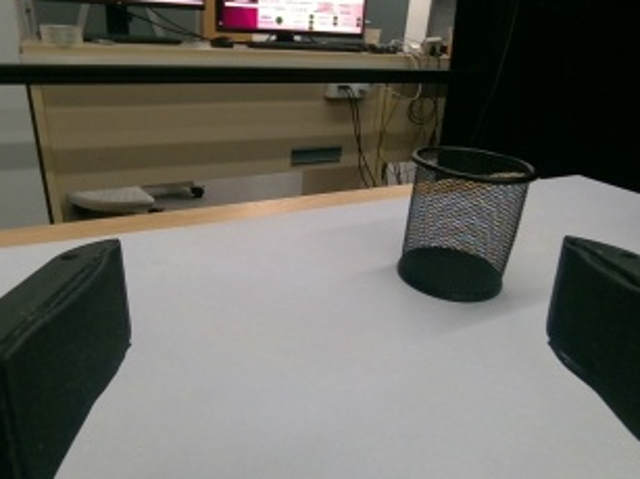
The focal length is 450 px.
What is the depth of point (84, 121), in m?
1.303
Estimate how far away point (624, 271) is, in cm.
7.4
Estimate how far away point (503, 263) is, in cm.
33.8
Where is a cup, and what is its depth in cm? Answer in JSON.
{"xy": [470, 182], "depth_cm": 30.4}
